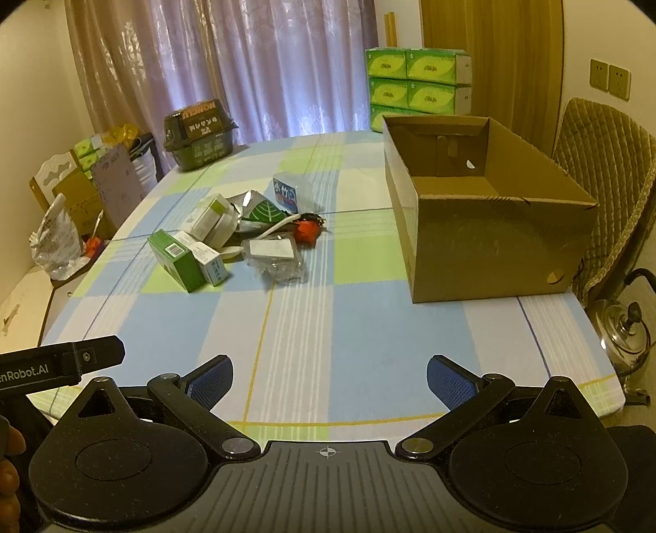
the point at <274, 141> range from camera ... 84 cm
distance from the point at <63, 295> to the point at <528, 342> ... 120 cm
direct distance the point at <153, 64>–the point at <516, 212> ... 193 cm
